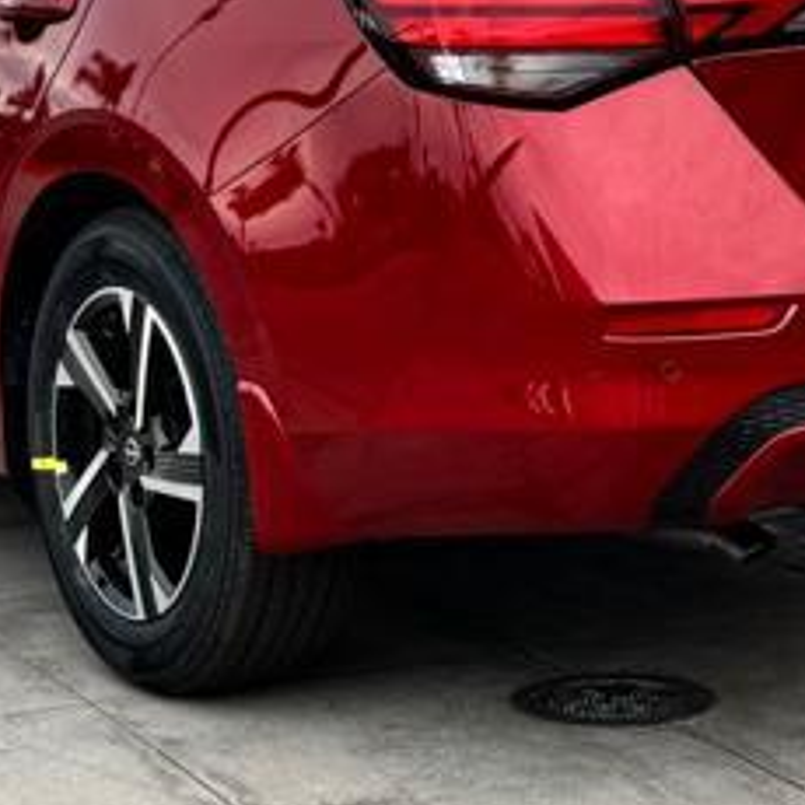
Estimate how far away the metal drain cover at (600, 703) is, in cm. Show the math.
Edge pixels: (510, 698), (716, 698)
Real size ≈ 32.3 cm
Apparent size = 716 - 510 = 206 px
Focal length ≈ 2980 px
Distance = focal length × real size / apparent size = 2980 × 32.3 / 206 = 467.3 cm
